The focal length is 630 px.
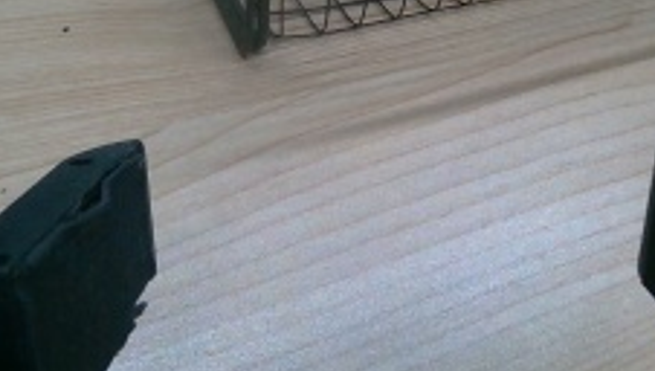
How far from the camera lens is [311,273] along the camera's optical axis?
138 mm

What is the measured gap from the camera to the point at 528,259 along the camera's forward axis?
145 mm

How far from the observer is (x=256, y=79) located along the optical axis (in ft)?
0.575

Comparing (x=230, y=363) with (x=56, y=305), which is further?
(x=230, y=363)

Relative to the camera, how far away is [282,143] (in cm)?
16.1

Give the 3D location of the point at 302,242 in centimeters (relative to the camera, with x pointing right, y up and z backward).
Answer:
(-0.6, -1.2, -14.3)

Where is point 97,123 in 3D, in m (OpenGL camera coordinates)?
(-0.059, 0.016, -0.160)

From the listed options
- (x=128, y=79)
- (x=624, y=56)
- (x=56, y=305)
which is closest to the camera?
(x=56, y=305)

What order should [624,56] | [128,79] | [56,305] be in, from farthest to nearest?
[624,56] → [128,79] → [56,305]

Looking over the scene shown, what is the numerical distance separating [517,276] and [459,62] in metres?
0.073

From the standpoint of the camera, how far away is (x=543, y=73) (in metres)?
0.187

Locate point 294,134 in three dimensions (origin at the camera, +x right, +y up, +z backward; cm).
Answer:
(-0.9, 1.3, -16.3)

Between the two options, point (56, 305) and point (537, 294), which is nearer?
point (56, 305)

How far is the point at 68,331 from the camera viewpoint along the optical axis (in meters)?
0.070

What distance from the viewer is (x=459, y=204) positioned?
15.3 cm

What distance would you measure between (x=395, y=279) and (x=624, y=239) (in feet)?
0.190

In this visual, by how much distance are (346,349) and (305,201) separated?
3.7cm

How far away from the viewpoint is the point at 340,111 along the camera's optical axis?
17.0 cm

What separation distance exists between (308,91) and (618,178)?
3.36 inches

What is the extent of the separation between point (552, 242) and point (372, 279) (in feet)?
0.147

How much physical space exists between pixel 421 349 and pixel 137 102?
9.5cm

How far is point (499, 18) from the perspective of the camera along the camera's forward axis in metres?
0.202

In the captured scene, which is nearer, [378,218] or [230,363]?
[230,363]
